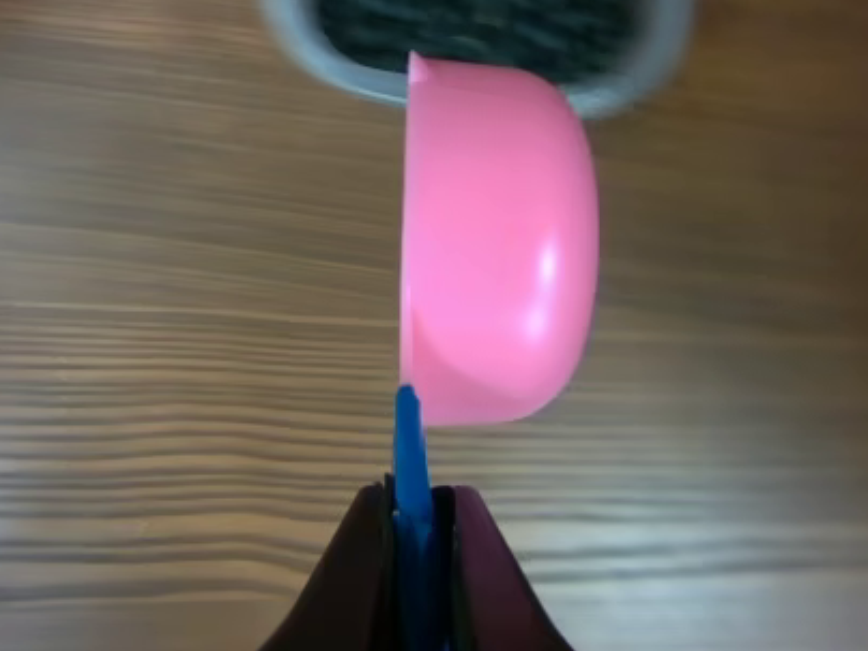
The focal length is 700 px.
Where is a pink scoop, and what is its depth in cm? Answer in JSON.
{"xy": [501, 209], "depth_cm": 11.2}
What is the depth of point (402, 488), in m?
0.084
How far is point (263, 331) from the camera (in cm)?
33.6
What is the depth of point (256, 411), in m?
0.341
